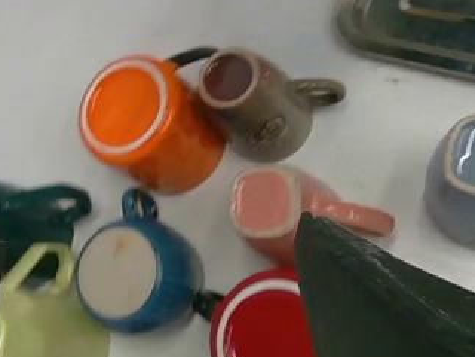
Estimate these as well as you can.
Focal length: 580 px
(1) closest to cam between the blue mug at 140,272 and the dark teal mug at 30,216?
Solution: the blue mug
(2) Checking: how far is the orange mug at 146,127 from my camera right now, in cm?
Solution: approx. 39.2 centimetres
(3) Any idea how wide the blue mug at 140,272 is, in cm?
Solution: approx. 8.2 centimetres
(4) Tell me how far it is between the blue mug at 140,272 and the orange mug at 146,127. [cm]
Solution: approx. 9.7 centimetres
